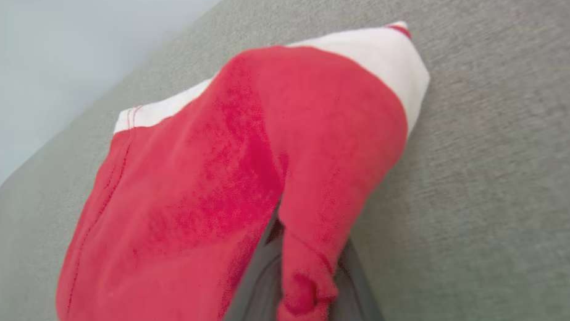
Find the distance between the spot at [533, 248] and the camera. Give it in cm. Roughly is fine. Approximately 7 cm
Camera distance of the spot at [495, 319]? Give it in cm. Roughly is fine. Approximately 7 cm
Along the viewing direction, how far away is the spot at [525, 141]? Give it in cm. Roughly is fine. Approximately 8 cm
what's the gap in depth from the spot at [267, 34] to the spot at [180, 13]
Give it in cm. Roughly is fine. Approximately 24 cm
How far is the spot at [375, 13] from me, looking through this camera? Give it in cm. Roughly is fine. Approximately 15 cm
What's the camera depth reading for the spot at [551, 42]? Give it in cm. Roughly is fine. Approximately 9 cm
